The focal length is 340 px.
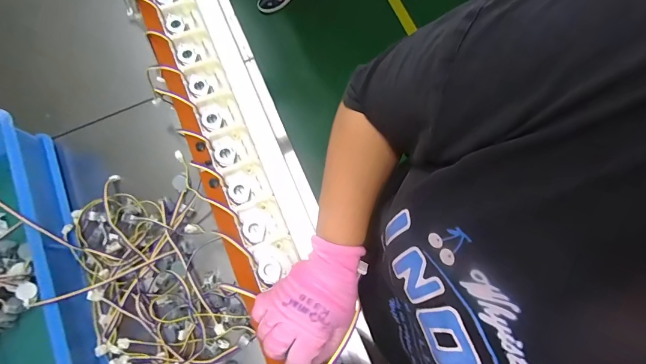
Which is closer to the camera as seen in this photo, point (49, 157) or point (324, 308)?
point (324, 308)

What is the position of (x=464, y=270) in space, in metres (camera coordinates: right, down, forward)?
(0.095, 0.059, 0.227)

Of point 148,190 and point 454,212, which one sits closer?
point 454,212

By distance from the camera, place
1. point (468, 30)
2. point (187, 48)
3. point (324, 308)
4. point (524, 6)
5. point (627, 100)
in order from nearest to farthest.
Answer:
point (627, 100) < point (524, 6) < point (468, 30) < point (324, 308) < point (187, 48)

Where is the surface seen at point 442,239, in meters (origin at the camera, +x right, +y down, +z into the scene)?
(0.083, 0.040, 0.237)

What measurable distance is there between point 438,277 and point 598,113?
14.2 cm

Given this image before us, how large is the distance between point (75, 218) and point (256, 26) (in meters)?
1.279

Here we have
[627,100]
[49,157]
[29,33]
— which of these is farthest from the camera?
[29,33]

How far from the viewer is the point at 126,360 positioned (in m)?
0.489

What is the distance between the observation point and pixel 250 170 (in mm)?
418

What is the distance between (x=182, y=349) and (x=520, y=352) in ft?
1.411

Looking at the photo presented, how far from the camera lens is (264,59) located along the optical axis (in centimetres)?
159.5

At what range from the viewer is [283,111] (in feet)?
5.446

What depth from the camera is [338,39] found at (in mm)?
1653

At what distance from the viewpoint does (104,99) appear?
162.1cm

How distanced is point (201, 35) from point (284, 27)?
124.2 centimetres

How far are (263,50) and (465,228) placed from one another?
1.554 metres

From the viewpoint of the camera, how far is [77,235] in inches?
20.47

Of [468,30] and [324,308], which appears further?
[324,308]

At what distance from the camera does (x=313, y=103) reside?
170.3 cm

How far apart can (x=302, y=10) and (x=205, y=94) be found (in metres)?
1.330

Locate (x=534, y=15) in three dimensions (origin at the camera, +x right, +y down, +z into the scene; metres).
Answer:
(0.108, -0.085, 0.173)

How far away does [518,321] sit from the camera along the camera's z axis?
0.209m
